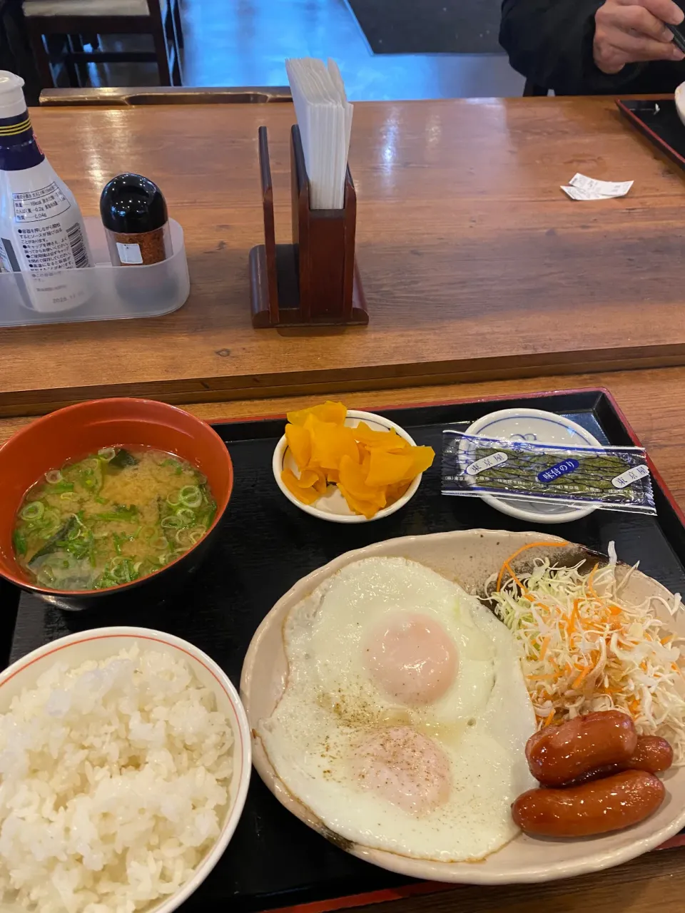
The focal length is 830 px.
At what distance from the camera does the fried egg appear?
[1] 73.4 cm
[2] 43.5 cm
[2]
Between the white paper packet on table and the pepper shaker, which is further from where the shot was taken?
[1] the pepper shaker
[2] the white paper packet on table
[2]
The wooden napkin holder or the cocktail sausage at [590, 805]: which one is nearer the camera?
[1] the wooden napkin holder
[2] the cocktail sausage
[2]
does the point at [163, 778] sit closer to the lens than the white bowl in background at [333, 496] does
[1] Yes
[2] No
[1]
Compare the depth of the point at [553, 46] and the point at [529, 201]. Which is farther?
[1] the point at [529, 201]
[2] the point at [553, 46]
[2]
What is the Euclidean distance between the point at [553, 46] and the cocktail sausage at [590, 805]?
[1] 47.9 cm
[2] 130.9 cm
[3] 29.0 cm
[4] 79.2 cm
[4]
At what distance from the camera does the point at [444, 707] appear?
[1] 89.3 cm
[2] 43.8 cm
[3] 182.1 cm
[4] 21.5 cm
[2]
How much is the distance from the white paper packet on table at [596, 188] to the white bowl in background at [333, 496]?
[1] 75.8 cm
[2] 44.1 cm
[2]
